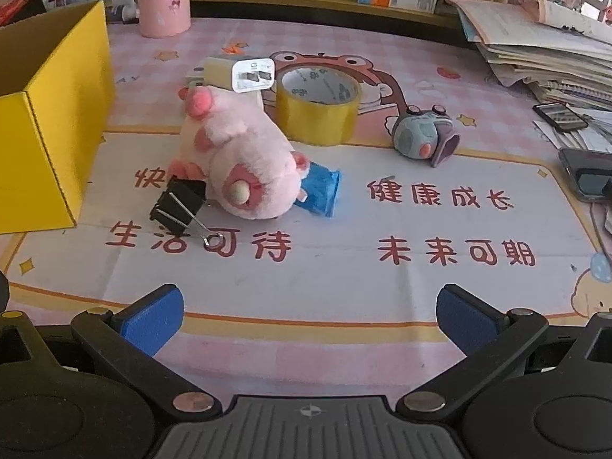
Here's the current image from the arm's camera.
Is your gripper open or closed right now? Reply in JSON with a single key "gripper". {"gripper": "open"}
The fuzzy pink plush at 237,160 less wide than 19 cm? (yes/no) Yes
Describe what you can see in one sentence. A pink plush toy lies on a desk mat printed with red Chinese characters, alongside a black binder clip, a roll of yellow tape, a small grey toy, a yellow box and a stack of papers.
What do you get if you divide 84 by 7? It's 12.
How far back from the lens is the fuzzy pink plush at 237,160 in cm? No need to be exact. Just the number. 24
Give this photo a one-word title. Desktop
